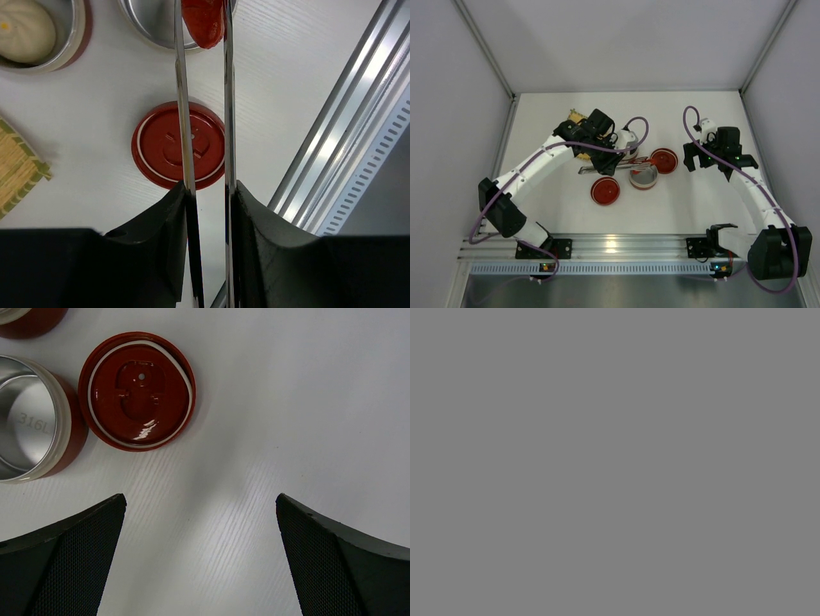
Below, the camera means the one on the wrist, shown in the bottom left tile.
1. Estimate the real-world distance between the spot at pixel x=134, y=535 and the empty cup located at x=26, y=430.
I get 0.161 m.
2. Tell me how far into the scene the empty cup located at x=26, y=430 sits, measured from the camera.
It's roughly 0.264 m from the lens.
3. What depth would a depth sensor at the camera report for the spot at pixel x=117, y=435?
0.256 m, roughly.
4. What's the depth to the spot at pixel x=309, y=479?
Estimated at 0.265 m.
